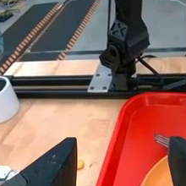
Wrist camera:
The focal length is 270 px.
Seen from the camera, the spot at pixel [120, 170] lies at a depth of 1.5 feet.
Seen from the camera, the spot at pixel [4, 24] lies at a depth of 11.7 feet.
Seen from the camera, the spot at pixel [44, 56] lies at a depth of 8.7 feet.
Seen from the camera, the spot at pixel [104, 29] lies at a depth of 9.5 feet.
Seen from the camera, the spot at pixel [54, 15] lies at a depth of 11.4 feet.
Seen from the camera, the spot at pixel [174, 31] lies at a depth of 8.8 feet.
